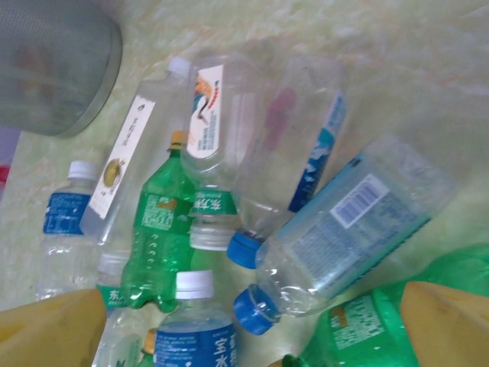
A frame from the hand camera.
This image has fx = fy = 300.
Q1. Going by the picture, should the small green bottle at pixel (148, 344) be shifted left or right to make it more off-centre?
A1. left

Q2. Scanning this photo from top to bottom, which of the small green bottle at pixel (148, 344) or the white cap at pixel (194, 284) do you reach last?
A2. the small green bottle

